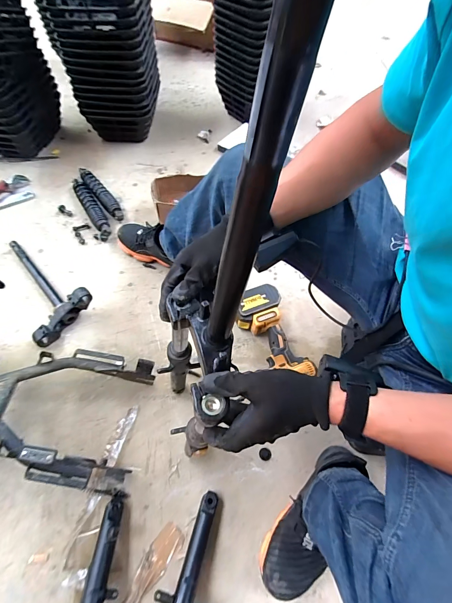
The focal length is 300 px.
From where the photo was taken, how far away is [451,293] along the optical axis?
25.7 centimetres

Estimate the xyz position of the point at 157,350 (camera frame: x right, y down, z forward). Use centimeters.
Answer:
(-16.9, 12.1, 74.9)

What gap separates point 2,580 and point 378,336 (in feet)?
2.471

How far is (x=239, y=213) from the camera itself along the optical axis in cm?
20.5

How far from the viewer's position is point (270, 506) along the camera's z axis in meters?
0.591

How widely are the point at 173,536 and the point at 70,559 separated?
18.1 centimetres

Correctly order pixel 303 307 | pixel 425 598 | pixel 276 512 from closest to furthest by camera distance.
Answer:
pixel 425 598
pixel 276 512
pixel 303 307

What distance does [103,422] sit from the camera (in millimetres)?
657

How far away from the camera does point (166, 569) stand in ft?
1.746

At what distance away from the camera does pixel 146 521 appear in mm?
567

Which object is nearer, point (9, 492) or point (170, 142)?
point (9, 492)

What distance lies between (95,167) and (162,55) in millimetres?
979

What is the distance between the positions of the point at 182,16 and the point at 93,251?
4.624 ft

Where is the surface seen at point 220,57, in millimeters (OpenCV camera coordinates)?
(-20, -950, 1176)

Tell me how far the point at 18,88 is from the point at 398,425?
1.362m

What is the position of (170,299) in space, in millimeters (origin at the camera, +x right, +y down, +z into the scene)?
(-74, -2, 402)

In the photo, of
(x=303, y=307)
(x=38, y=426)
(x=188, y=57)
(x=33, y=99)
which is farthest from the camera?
(x=188, y=57)

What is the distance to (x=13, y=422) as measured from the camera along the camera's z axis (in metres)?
0.648

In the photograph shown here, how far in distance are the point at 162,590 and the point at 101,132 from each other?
1.342 meters

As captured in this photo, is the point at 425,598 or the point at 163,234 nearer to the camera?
the point at 425,598

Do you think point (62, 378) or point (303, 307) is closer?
point (62, 378)

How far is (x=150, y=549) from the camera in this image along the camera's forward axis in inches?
21.45

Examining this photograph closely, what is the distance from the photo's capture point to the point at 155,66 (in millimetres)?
1100
